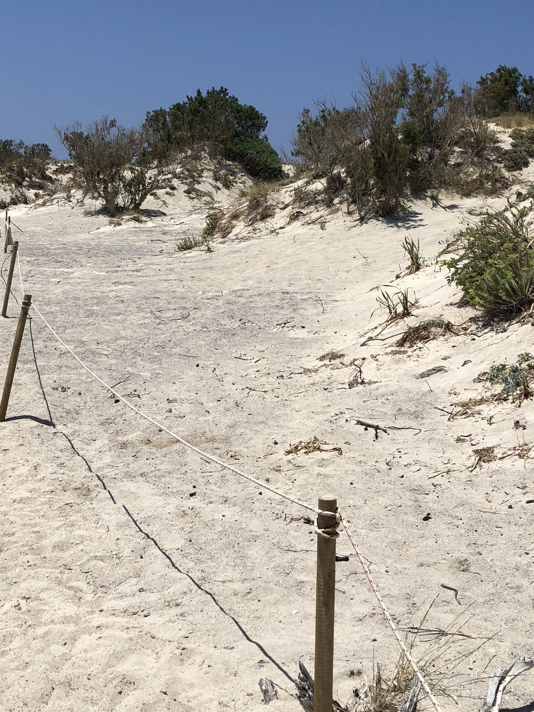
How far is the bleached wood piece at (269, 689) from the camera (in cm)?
275.8
